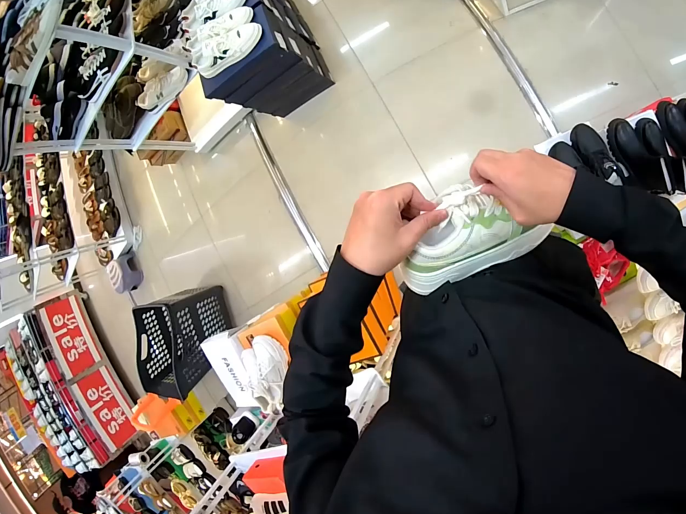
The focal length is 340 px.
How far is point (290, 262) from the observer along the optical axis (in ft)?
5.529

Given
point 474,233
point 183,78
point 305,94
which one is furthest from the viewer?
point 305,94

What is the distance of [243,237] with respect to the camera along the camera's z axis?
5.922 feet

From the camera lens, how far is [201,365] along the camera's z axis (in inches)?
60.00

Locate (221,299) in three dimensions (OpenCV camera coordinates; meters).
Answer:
(-0.702, 0.230, 1.814)

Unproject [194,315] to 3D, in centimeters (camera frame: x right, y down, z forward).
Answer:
(-74.8, 27.3, 153.3)

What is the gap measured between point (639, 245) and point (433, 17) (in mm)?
1362

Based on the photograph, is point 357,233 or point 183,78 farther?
point 183,78

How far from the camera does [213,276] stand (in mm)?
1946

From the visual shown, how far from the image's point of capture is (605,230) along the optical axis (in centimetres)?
25.7

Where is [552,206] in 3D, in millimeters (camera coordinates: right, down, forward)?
(202, -52, 282)

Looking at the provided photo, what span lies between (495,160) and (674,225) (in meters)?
0.210

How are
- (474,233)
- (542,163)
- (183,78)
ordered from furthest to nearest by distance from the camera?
(183,78) → (474,233) → (542,163)

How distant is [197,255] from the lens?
6.601 feet

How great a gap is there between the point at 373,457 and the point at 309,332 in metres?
0.157

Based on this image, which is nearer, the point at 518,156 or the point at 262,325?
the point at 518,156

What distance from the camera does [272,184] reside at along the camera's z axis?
1.636 m

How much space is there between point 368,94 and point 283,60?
43.9 cm

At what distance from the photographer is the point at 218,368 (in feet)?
4.139

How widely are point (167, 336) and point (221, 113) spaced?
1148 millimetres

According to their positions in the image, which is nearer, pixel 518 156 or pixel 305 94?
pixel 518 156

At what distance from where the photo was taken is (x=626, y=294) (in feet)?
2.396

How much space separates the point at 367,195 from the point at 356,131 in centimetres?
118.8
